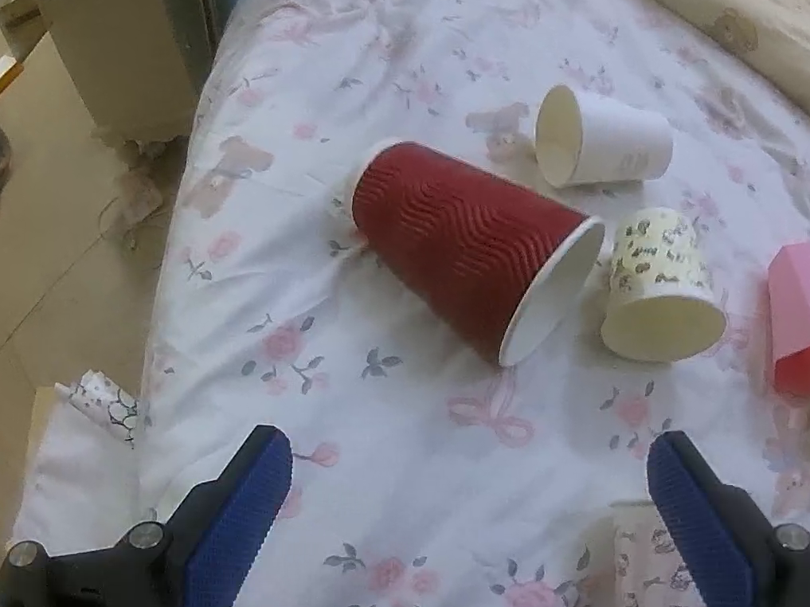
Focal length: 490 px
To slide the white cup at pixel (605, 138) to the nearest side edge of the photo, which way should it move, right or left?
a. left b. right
b

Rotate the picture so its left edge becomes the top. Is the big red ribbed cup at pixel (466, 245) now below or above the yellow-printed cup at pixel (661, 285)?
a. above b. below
a

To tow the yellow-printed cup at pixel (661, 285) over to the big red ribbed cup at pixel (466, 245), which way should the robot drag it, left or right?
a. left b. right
a

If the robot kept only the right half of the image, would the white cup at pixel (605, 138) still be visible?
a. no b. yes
b

